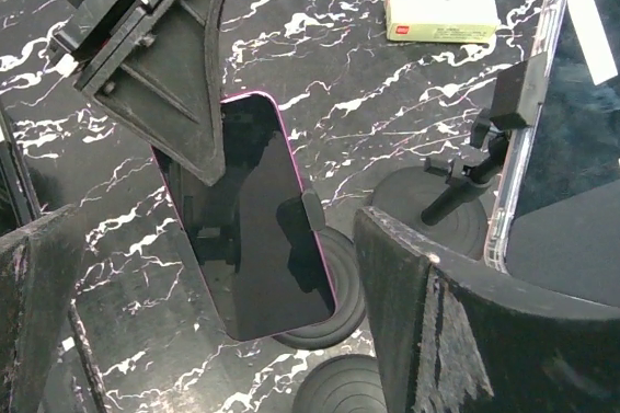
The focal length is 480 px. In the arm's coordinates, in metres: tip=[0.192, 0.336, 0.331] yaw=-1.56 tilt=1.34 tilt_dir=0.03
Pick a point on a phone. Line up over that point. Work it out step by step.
Phone: pixel (242, 215)
Going straight down, the gripper lands at: (252, 299)
Error right in the image ≈ -0.003 m
Error up in the image ≈ 0.039 m
Image right, in the arm's axes = (cos(yaw), sin(yaw)) = (cos(-1.56), sin(-1.56)) = (0.011, -1.000)
Image up, in the arm's axes = (-sin(yaw), cos(yaw)) = (1.000, 0.011)
Move = error right · image right + error up · image up = -0.003 · (0.011, -1.000) + 0.039 · (1.000, 0.011) = (0.039, 0.003) m
Target = tip + move = (0.192, 0.336) + (0.039, 0.003) = (0.231, 0.339) m
Length of the move = √(0.039² + 0.003²) = 0.039 m
Lined up already (within 0.02 m)? 0.039 ≥ 0.02, so no
